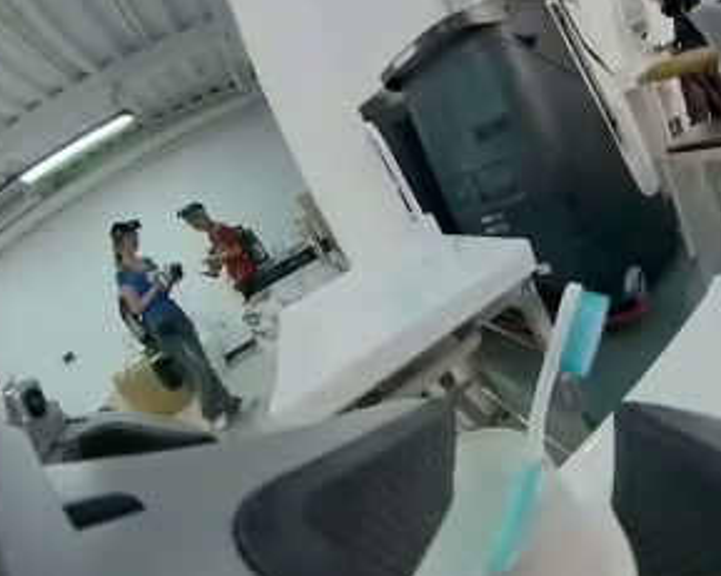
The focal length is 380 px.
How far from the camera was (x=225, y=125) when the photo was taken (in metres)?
4.071

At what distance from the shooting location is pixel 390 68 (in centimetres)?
107.5

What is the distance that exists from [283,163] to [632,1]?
3.898 metres

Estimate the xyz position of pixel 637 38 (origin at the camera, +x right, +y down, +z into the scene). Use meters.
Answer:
(2.207, -2.175, 2.178)

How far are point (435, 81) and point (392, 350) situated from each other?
0.858m

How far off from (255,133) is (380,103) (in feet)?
9.970

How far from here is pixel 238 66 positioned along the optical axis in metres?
3.568

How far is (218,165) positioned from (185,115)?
2.152 ft

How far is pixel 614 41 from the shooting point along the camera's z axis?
223.6cm

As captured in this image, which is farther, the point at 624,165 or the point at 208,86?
the point at 208,86

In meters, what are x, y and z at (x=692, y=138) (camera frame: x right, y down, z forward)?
(0.994, -0.457, 0.793)

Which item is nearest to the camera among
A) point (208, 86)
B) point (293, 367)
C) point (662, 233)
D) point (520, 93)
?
point (293, 367)

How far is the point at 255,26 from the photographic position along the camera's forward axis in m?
1.173

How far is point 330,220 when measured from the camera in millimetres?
1364

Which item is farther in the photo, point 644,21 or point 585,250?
point 644,21

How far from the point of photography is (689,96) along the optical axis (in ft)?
6.498

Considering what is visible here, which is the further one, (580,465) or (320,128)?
(320,128)

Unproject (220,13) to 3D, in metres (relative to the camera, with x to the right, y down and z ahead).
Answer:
(-1.279, -2.033, 2.699)

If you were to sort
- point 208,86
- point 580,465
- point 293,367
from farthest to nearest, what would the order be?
1. point 208,86
2. point 293,367
3. point 580,465

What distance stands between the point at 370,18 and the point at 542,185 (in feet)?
5.736

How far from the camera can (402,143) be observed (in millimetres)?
1465

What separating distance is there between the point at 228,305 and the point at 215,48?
2.589 m

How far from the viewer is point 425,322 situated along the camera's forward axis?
0.594 metres
